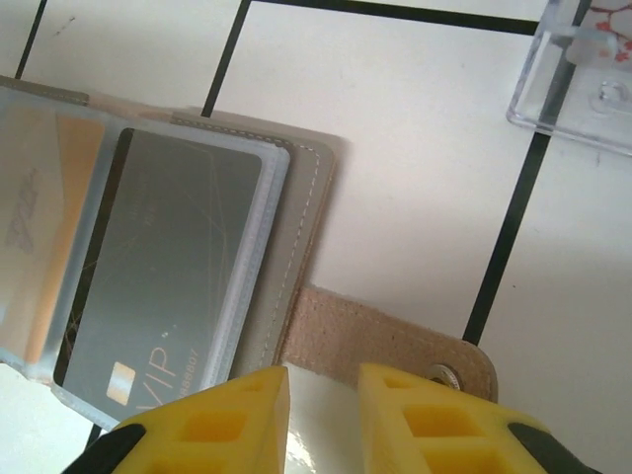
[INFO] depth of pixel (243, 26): 5.1 inches
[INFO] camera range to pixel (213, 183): 4.6 inches
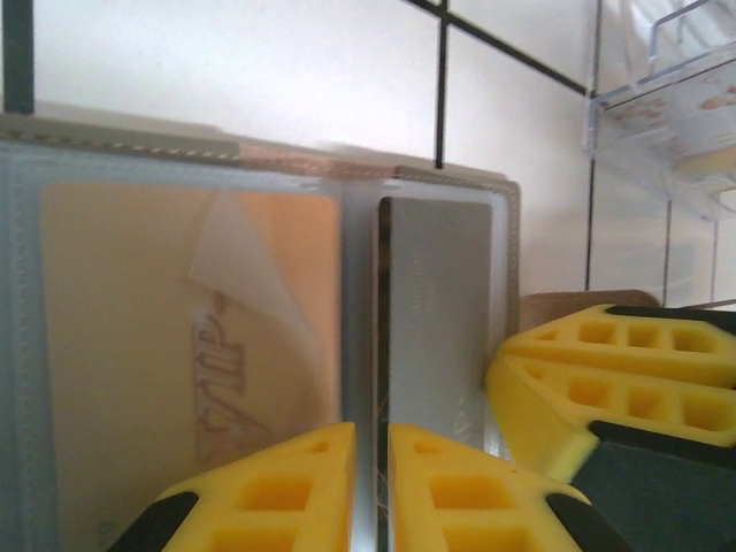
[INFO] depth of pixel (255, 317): 3.6 inches
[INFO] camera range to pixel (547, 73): 6.7 inches
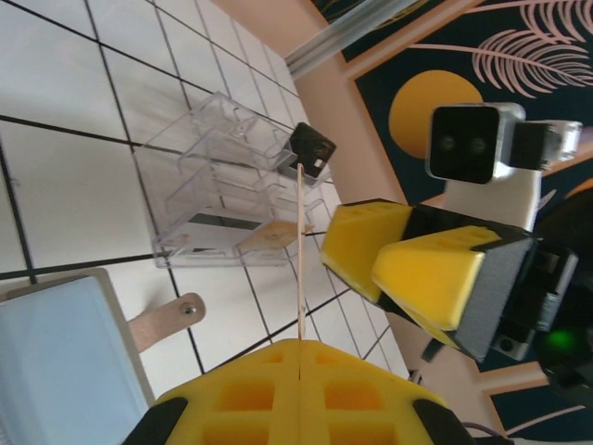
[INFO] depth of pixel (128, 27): 14.4 inches
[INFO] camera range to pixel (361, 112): 31.3 inches
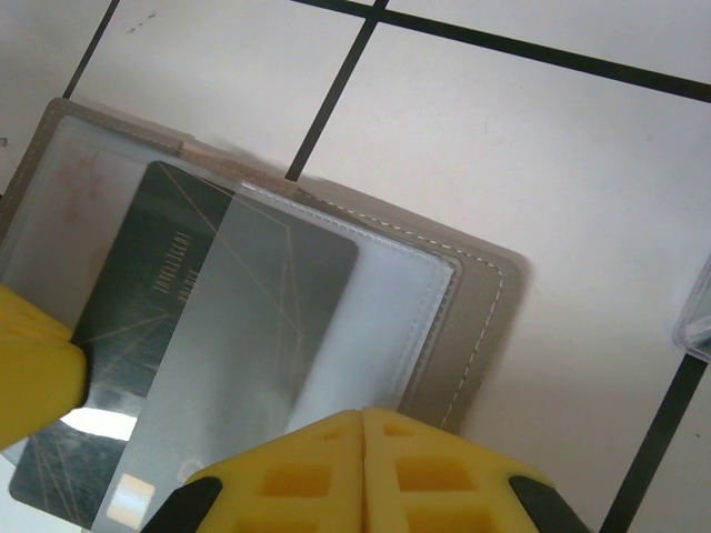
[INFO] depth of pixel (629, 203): 3.6 inches
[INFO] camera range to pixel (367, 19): 4.7 inches
